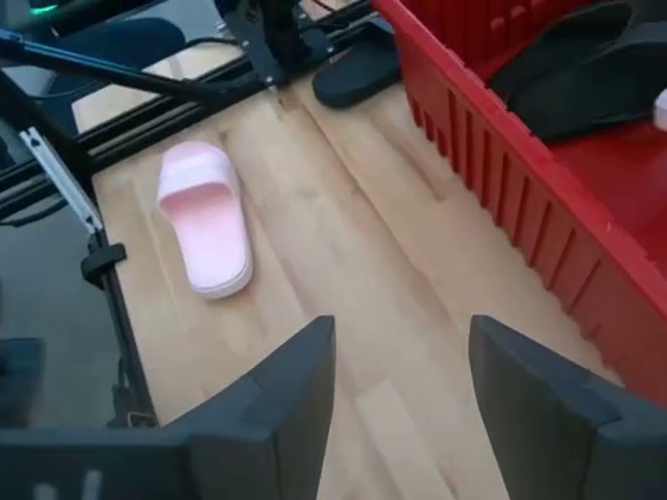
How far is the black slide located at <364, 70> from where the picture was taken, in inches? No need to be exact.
Approx. 27 inches.
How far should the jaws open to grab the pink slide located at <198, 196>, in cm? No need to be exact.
Approx. 9 centimeters.
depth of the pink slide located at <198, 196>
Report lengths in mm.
Approx. 593 millimeters.
